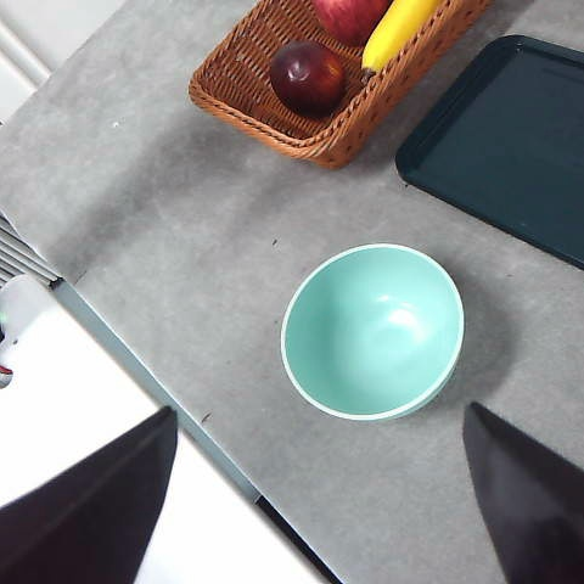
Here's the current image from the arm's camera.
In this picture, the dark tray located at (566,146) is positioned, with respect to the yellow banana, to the right.
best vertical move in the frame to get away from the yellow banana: down
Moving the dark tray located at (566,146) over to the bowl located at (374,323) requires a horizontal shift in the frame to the left.
